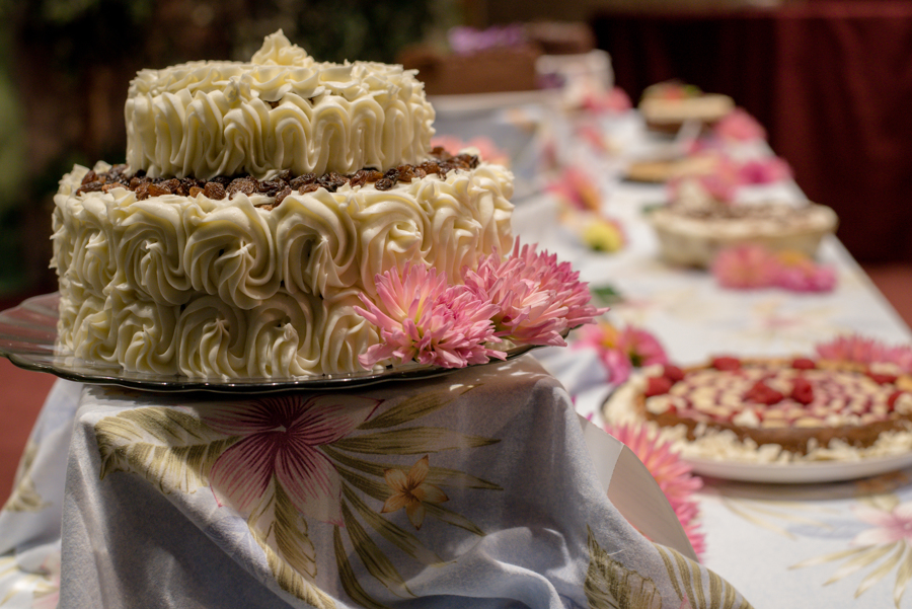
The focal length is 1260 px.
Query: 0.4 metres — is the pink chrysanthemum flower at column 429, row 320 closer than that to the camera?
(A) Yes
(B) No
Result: (B)
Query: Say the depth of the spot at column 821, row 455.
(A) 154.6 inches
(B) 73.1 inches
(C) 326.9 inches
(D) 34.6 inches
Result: (D)
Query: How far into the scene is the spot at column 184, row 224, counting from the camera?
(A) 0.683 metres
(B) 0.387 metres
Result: (A)
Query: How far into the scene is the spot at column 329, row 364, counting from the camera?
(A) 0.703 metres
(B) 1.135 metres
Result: (A)
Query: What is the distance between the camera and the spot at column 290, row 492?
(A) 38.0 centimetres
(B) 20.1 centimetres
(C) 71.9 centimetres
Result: (C)
